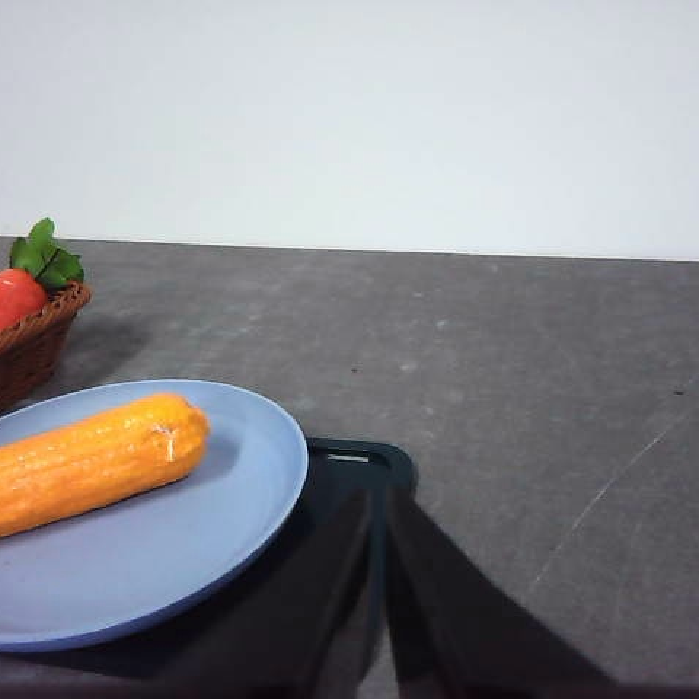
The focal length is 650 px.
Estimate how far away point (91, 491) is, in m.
0.324
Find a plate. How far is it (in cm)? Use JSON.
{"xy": [95, 575], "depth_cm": 30.1}
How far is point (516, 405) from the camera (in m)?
0.438
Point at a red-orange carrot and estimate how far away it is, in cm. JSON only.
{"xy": [10, 294], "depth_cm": 43.8}
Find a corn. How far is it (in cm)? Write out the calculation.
Position in the image: (134, 447)
Edges: (44, 433), (72, 514)
Span in pixels = sqrt((72 - 44)^2 + (514 - 433)^2) = 86 px
Physical span: about 4.3 cm
Depth = focal length * physical span / span in pixels = 650 * 4.3 / 86 = 32.5 cm
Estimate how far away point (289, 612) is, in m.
0.078
